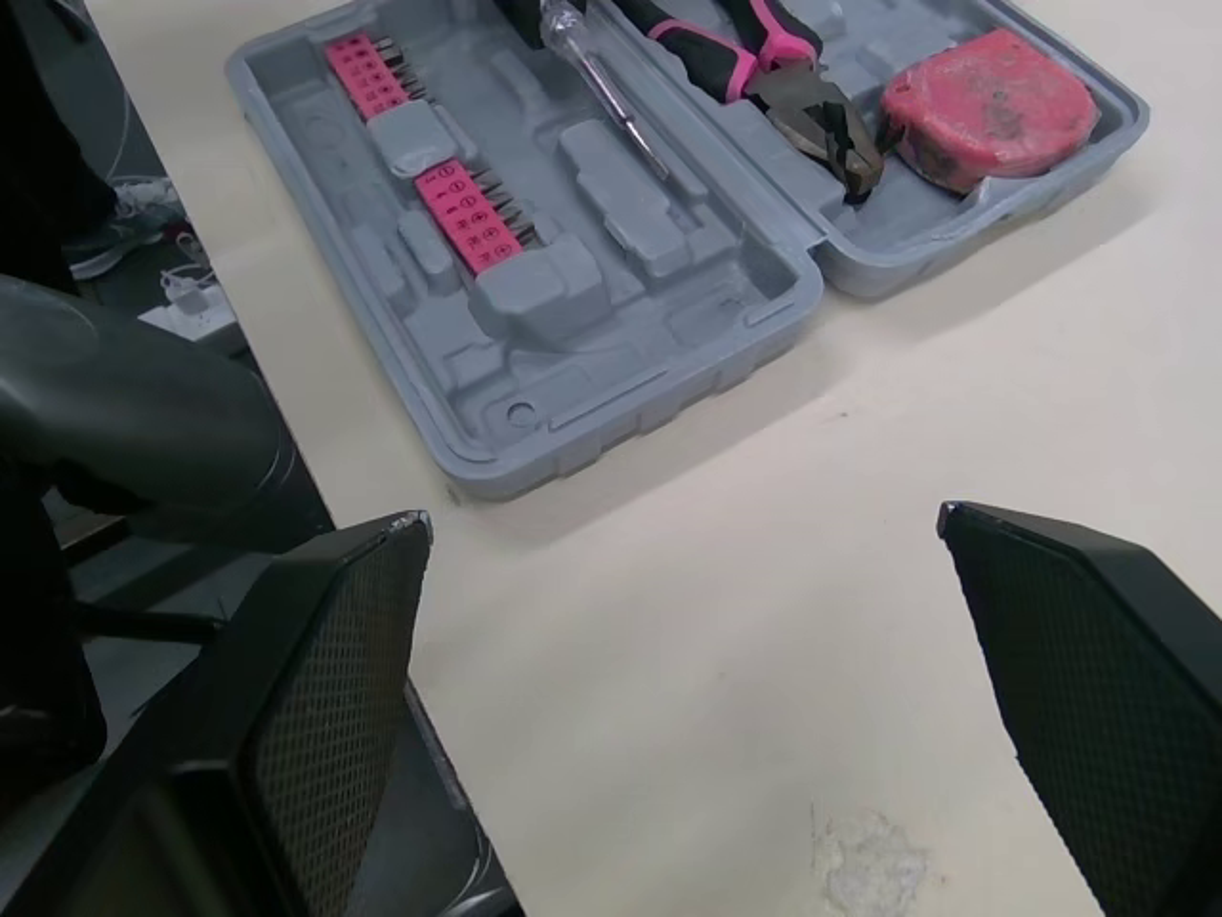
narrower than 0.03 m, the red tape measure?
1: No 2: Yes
1
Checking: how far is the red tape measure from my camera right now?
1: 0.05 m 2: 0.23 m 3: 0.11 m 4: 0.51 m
2
